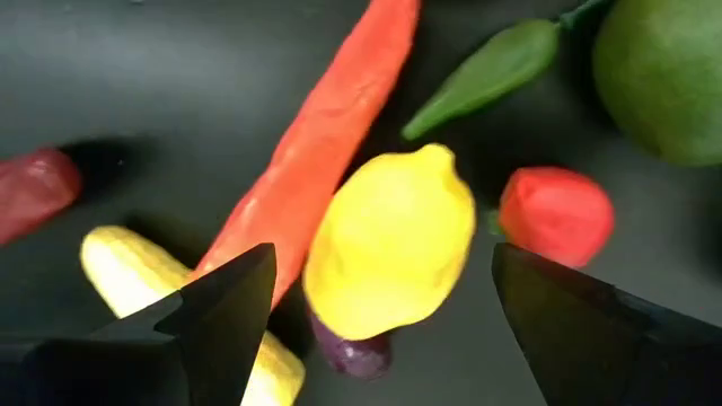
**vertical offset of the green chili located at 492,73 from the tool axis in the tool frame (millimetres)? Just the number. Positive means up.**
+53

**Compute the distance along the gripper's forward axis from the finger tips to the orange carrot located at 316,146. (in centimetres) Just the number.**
2.7

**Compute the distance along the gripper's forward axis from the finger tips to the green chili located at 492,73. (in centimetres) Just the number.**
2.5

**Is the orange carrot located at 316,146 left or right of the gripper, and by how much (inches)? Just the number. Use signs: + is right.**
-1.0

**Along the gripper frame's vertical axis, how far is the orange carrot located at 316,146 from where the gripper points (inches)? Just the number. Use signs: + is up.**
+1.2

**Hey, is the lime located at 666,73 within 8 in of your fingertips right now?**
Yes.

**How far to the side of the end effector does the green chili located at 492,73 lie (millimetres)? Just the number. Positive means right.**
+31

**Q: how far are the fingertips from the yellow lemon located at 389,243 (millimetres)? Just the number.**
7

